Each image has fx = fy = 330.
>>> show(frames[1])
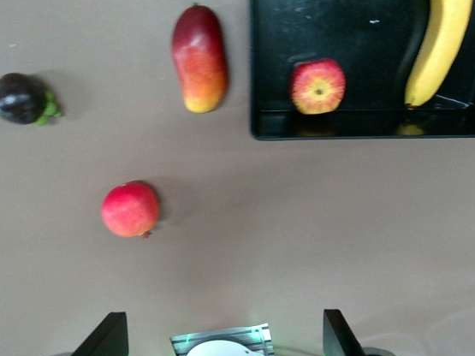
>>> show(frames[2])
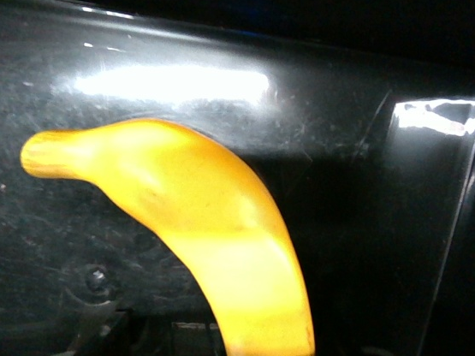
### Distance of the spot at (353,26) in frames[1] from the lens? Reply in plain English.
Approximately 41.9 cm.

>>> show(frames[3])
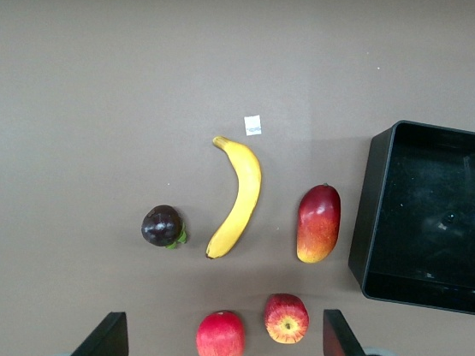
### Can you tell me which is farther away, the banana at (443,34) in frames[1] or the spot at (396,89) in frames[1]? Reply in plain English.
The spot at (396,89) in frames[1] is further away.

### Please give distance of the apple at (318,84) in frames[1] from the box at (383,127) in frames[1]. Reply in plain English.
Somewhere around 9.7 cm.

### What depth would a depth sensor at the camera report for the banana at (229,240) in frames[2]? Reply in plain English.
I'd estimate 10.1 cm.

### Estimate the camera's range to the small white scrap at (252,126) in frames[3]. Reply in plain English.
I'd say 52.8 cm.

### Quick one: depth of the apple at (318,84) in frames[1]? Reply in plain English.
Around 38.7 cm.

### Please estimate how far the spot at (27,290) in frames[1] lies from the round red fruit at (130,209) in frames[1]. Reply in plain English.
~31.9 cm

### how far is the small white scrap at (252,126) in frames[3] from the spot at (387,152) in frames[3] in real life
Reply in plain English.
They're about 20.5 cm apart.

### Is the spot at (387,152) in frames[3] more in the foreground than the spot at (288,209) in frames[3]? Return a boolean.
True

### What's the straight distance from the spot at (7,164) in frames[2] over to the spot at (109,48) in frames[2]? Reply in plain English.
About 6.3 cm apart.

